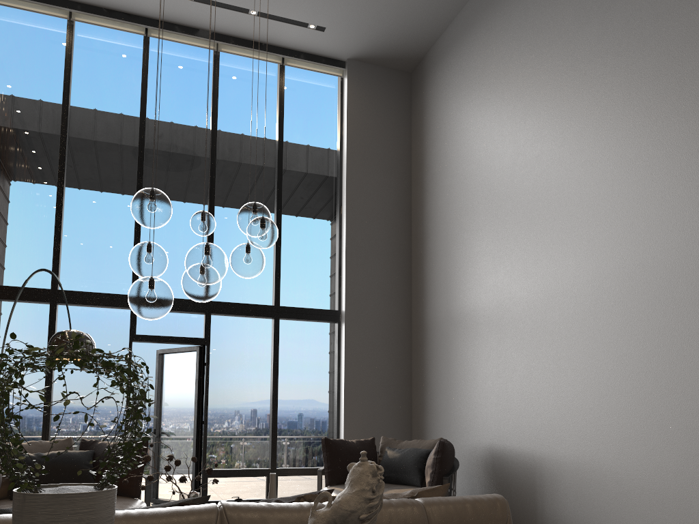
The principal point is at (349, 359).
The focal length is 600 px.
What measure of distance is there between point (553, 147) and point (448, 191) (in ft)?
6.42

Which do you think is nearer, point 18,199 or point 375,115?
point 18,199

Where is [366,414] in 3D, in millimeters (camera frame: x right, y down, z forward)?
(216, 713, 7706)

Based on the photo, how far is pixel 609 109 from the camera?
4.76 meters

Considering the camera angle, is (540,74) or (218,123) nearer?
(540,74)

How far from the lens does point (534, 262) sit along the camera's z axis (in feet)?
18.4

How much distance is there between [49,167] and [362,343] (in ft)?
14.0

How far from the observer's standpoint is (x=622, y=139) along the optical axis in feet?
15.2

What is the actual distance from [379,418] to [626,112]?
4.50 m

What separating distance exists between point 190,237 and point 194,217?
372 cm

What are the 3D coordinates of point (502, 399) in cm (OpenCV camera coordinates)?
(153, 40, 599)

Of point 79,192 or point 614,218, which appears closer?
point 614,218

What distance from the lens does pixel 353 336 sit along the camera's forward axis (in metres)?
7.75

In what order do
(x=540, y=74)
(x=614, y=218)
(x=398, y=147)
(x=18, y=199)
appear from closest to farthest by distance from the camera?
(x=614, y=218) → (x=540, y=74) → (x=18, y=199) → (x=398, y=147)

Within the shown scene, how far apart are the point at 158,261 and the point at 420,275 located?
4.66 meters

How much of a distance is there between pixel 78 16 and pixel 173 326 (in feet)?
12.6

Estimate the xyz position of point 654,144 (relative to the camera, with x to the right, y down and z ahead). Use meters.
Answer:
(2.21, -1.55, 4.33)

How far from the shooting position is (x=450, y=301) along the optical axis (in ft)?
23.2

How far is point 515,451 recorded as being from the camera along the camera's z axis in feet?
18.8

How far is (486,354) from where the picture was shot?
6294mm

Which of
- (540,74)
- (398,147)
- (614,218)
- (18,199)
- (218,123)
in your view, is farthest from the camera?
(398,147)

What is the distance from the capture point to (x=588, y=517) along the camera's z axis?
479cm

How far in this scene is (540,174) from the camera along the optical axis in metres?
5.56
